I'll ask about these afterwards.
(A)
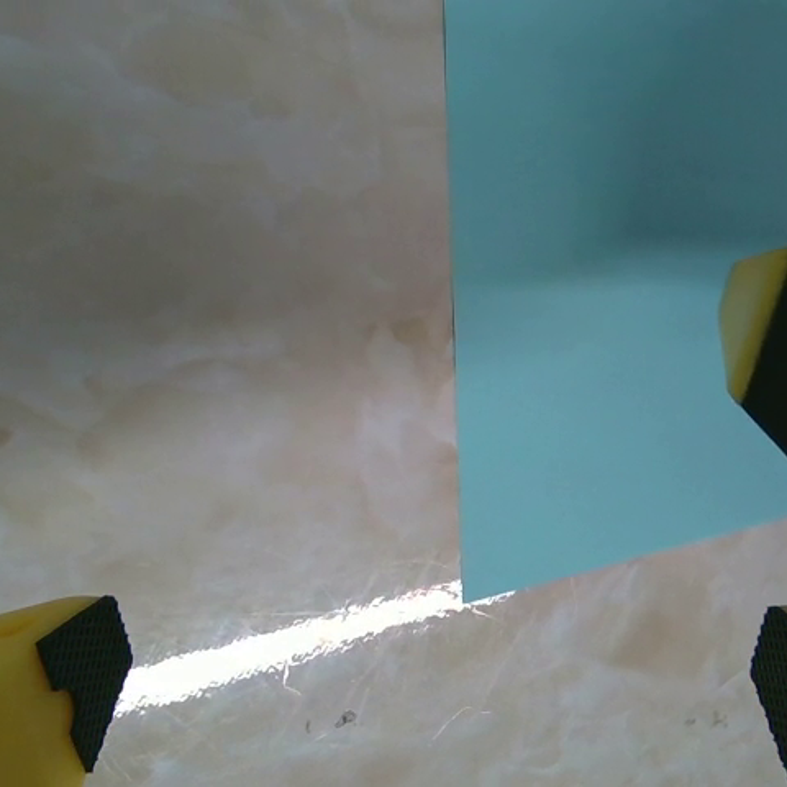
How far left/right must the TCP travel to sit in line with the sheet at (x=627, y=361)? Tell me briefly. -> About 58 mm to the right.
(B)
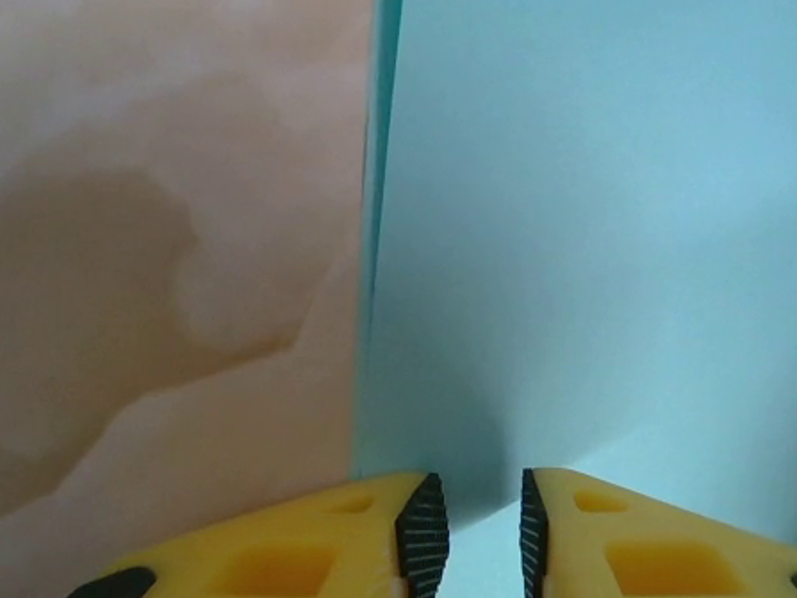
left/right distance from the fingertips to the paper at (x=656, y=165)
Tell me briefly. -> Best guess: 25 mm to the right.
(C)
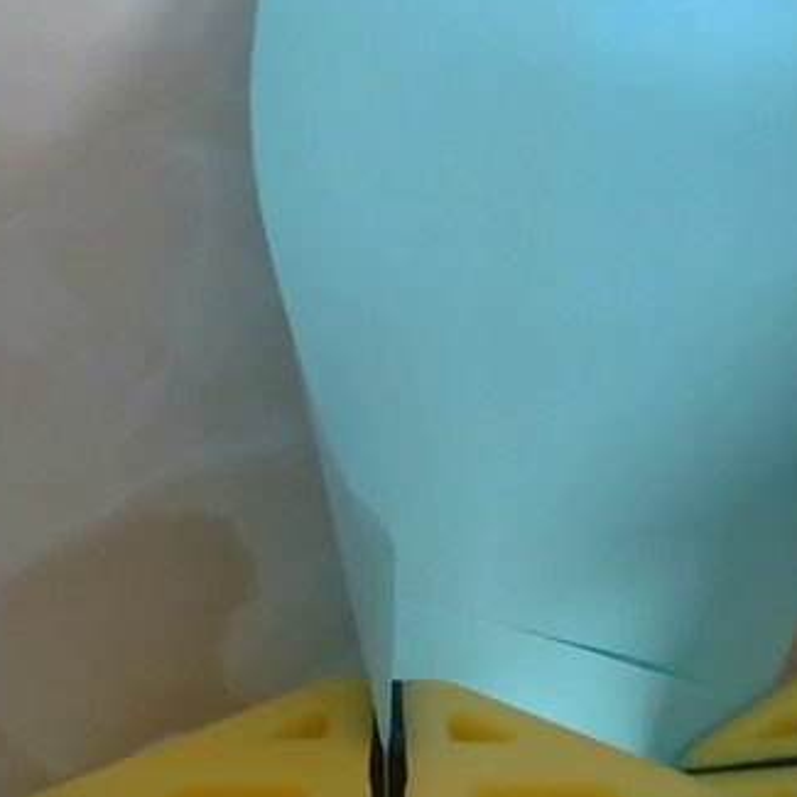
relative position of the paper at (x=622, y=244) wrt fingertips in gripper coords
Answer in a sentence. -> I'd say 27 mm to the right, 36 mm up and 40 mm forward.
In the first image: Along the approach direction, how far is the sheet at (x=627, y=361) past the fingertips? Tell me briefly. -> Around 118 mm to go.
